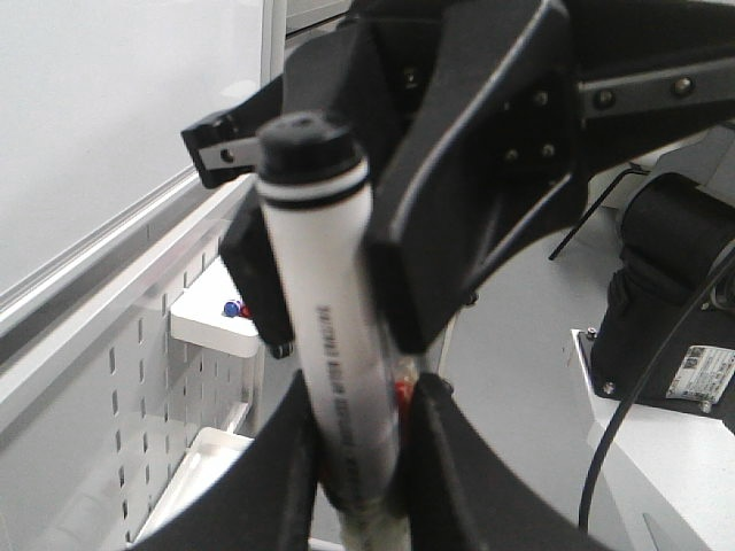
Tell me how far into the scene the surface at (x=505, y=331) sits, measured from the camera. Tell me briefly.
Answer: Estimated at 1836 mm.
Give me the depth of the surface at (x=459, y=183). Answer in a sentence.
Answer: That's 106 mm.
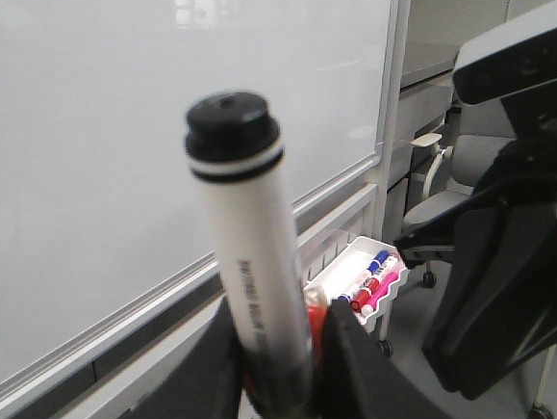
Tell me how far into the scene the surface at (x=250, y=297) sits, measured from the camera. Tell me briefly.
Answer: Estimated at 82 mm.
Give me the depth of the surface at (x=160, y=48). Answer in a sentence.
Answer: That's 280 mm.
